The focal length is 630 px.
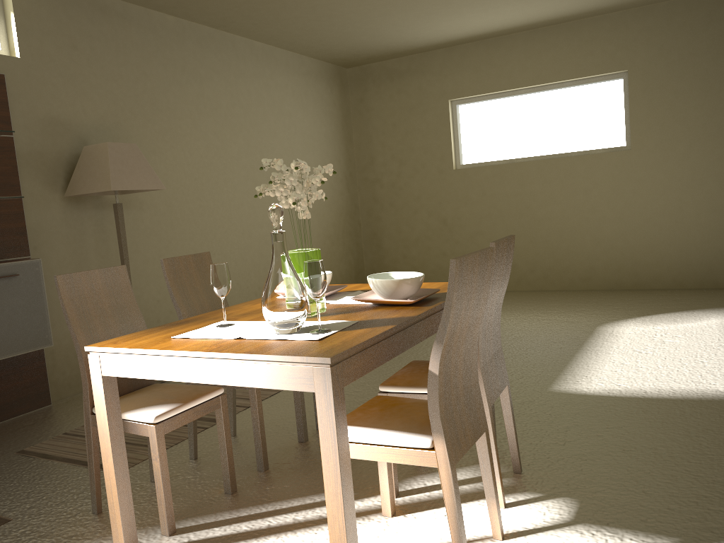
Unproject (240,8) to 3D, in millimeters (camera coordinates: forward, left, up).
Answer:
(5484, 1067, 2304)

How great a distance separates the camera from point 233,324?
2309 millimetres

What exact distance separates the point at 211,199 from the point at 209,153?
17.0 inches

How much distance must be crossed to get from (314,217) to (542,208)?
2.67 m

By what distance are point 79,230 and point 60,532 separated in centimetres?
269

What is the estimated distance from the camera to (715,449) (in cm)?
274

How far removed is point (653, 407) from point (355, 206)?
18.1ft

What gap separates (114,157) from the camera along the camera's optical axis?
14.3ft

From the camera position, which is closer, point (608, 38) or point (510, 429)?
point (510, 429)

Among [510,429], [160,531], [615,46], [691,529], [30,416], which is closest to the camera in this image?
[691,529]

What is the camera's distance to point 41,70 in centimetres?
442

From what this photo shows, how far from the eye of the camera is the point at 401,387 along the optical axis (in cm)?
247

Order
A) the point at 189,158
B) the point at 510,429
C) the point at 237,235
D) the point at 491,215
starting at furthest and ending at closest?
the point at 491,215, the point at 237,235, the point at 189,158, the point at 510,429

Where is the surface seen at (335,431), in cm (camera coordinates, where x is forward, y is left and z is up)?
(172, 7, -44)

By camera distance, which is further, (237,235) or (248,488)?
(237,235)

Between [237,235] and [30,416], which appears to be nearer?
[30,416]

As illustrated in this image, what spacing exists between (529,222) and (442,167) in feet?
4.17

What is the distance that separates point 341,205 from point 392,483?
5859 mm

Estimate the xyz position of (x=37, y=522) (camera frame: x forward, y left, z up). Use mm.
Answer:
(2607, 1351, -1045)

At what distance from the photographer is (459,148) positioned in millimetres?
7791

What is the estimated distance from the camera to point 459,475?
8.87ft

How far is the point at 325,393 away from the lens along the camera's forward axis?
5.64 feet

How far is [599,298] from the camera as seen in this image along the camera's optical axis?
661 cm
